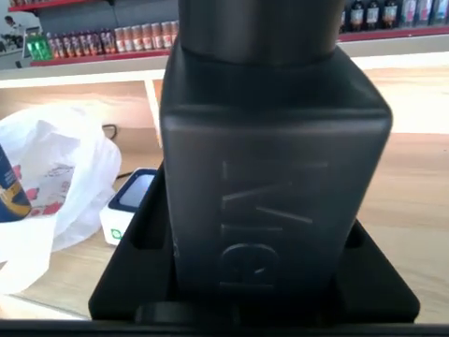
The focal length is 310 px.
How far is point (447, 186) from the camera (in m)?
0.402
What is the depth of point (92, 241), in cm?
40.8
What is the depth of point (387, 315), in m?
0.065
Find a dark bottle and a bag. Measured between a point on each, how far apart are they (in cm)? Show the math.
Dark bottle: at (276, 118), depth ~ 4.8 cm
Bag: at (62, 153), depth ~ 61.2 cm
Gap across the image ~ 31.5 cm
Depth gap = 61.2 - 4.8 = 56.4 cm
Distance = sqrt(gap across the image**2 + depth gap**2) = sqrt(31.5**2 + 56.4**2) = 64.6 cm
